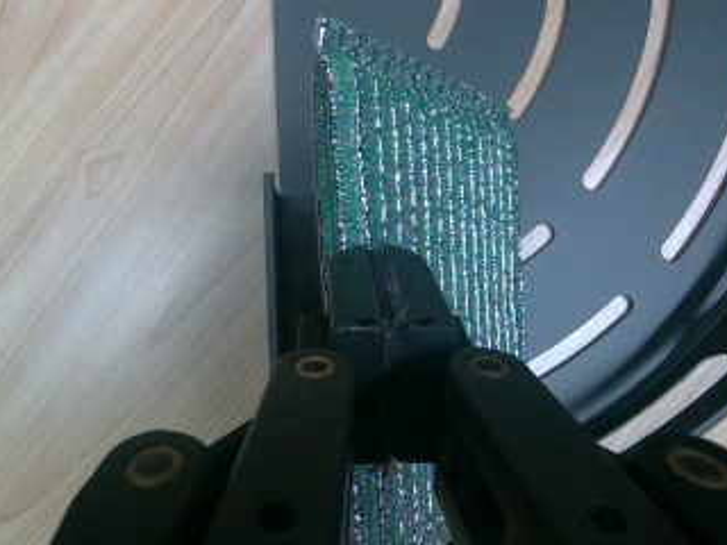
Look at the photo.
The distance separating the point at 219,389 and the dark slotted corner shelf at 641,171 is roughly 0.182 m.
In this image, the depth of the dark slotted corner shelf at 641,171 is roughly 0.196 m.
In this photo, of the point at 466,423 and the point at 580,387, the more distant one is the point at 580,387.
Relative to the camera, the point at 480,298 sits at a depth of 0.156 m.
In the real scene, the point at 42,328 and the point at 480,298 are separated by 0.164 m, point to point.
